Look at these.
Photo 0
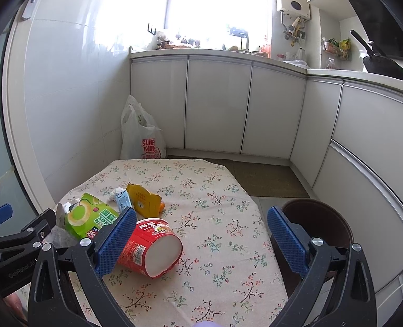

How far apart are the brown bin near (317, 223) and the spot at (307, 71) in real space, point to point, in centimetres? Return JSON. {"value_cm": 95.5}
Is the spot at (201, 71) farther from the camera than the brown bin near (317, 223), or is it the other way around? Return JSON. {"value": "spot at (201, 71)"}
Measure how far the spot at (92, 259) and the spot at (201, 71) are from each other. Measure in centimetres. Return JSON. {"value_cm": 104.8}
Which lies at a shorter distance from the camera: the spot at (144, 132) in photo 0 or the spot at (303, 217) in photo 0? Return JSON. {"value": "spot at (303, 217) in photo 0"}
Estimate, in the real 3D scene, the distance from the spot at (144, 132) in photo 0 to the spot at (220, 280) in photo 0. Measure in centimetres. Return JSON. {"value_cm": 86.9}
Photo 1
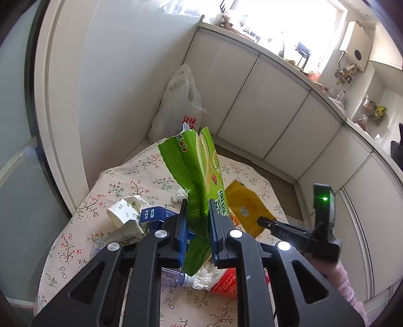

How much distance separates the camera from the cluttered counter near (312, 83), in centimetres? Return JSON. {"value_cm": 67.9}
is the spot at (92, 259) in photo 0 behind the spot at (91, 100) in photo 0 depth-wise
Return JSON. {"value": false}
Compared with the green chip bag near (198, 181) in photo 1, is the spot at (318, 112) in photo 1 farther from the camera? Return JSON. {"value": true}
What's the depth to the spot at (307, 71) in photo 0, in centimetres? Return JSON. {"value_cm": 77.0}
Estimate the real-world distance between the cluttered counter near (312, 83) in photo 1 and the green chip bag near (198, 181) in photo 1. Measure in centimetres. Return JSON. {"value_cm": 107.4}
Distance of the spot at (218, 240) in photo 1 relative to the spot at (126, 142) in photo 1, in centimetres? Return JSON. {"value_cm": 72.3}
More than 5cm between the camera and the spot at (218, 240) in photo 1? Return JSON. {"value": true}
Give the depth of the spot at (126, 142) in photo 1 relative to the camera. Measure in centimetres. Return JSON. {"value_cm": 68.4}
